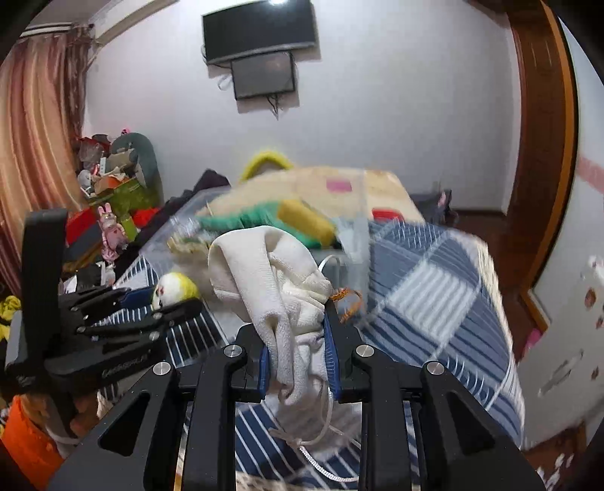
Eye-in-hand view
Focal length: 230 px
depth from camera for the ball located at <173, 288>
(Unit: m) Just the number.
0.17
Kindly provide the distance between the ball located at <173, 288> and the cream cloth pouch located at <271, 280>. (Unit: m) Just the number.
0.12
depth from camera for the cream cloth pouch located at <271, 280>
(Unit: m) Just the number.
0.10
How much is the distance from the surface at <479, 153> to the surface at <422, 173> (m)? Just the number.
0.59
